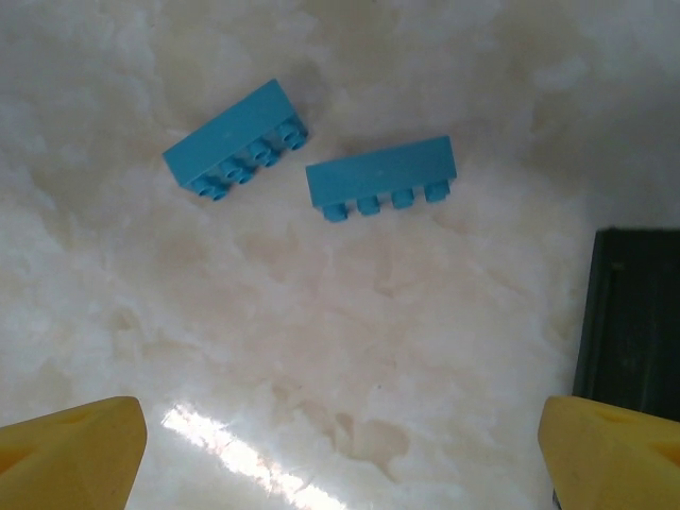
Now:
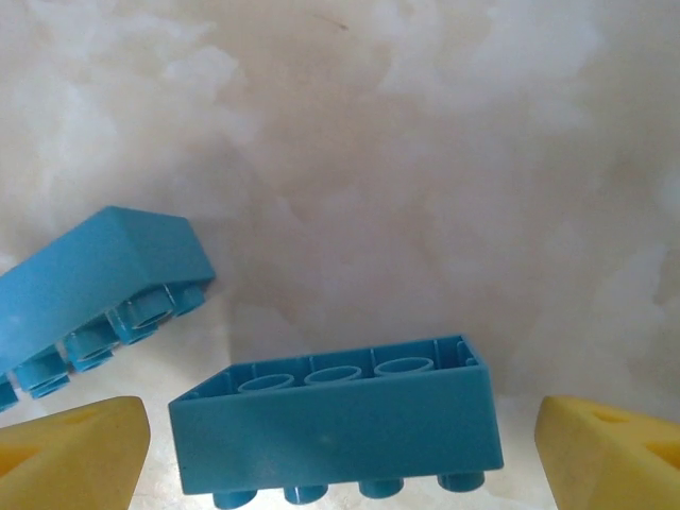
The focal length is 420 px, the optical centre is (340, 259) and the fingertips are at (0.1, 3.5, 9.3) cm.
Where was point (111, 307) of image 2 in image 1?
[272, 128]
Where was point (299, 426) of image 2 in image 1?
[367, 168]
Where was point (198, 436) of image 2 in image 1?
[320, 176]
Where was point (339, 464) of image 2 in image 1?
[385, 182]
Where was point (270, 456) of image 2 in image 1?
[354, 182]
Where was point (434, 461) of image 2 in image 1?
[426, 176]
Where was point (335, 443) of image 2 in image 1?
[385, 173]
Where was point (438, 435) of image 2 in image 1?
[428, 164]
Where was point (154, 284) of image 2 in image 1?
[293, 116]
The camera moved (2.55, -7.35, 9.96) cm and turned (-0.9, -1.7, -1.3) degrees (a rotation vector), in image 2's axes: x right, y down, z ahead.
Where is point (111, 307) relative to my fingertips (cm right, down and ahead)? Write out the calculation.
Same point in image 1: (272, 128)
Lens distortion: small
Corrected for the turn = (272, 128) rotated by (0.9, 1.7, 1.3) degrees = (287, 120)
Disparity in y = 120 - 307 = -187 px
Pixels from centre = 120 - 259 = -139 px
Depth = (focal length * move down - pixels from centre * move ahead) / disparity = (420 * (-7.35) - (-139) * 9.96) / (-187) = (-3087 - (-1384.44)) / (-187) = -1702.56 / (-187) = 9.1 cm
Right of the camera = (x - centre x) * depth / focal length = (111 - 340) * 9.1 / 420 = -5.0 cm
Down from the camera = (y - centre y) * depth / focal length = (307 - 259) * 9.1 / 420 = 1.0 cm
From the fingertips = (right, down, depth) - fingertips = (-5.0, 1.0, 9.1) - (0.1, 3.5, 9.3) = (-5.1, -2.5, -0.2) cm
Between the fingers? no
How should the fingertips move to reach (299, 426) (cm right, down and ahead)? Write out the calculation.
Same point in image 1: (367, 168)
Lens distortion: small
Corrected for the turn = (367, 168) rotated by (0.9, 1.7, 1.3) degrees = (382, 162)
Disparity in y = 162 - 426 = -264 px
Pixels from centre = 162 - 259 = -97 px
Depth = (focal length * move down - pixels from centre * move ahead) / disparity = (420 * (-7.35) - (-97) * 9.96) / (-264) = (-3087 - (-966.12)) / (-264) = -2120.88 / (-264) = 8.0 cm
Right of the camera = (x - centre x) * depth / focal length = (299 - 340) * 8.0 / 420 = -0.8 cm
Down from the camera = (y - centre y) * depth / focal length = (426 - 259) * 8.0 / 420 = 3.2 cm
From the fingertips = (right, down, depth) - fingertips = (-0.8, 3.2, 8.0) - (0.1, 3.5, 9.3) = (-0.9, -0.3, -1.3) cm
Between the fingers? yes
